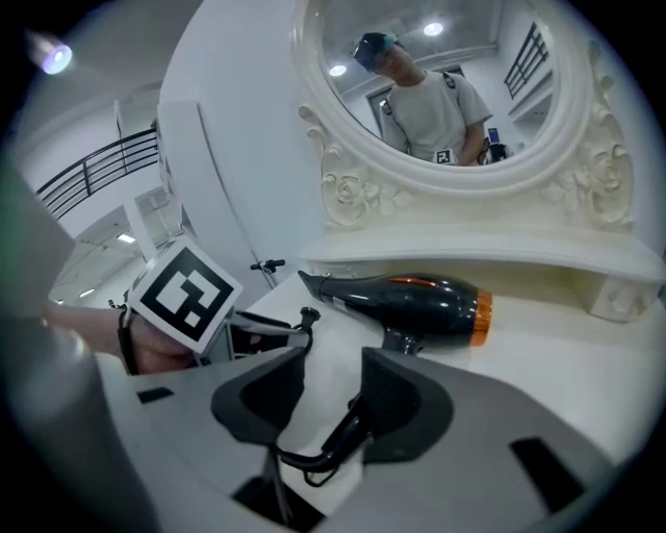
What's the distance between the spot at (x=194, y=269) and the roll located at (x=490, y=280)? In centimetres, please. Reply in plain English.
No roll in view, so I can't say.
what's the gap in depth from the spot at (x=364, y=187) to the spot at (x=253, y=173)
In centimetres, please. Reply in plain English.
Approximately 25.5 cm.
